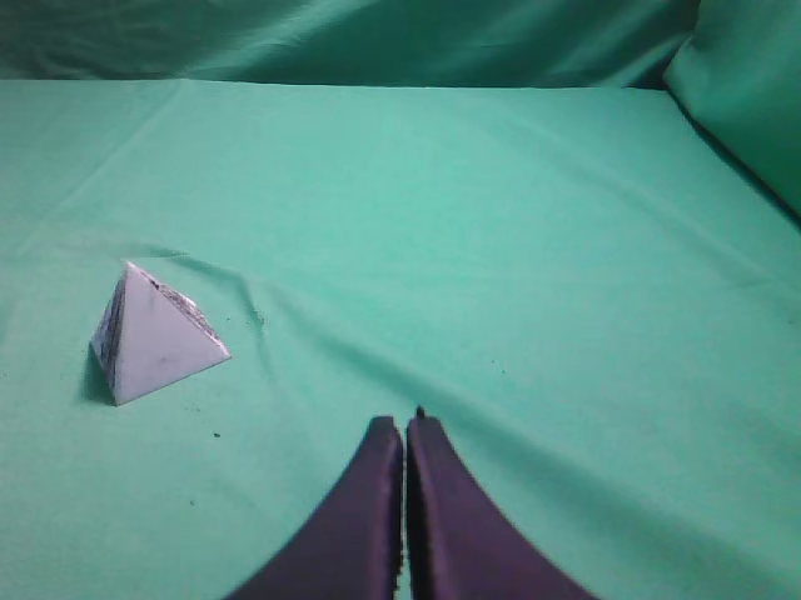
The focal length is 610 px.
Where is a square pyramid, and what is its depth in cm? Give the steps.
Pixel: (150, 338)
Edge pixels: (123, 268), (174, 382)
Size in the image = √((174 − 123)² + (382 − 268)²) = 125 px
Physical size ≈ 6.4 cm
Depth = focal length × physical size ÷ size in the image = 610 × 6.4 ÷ 125 = 31.2 cm
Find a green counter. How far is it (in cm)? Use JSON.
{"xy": [526, 250], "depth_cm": 40.7}
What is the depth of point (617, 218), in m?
0.435
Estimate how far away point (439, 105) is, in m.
0.621
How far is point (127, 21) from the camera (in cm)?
71.9
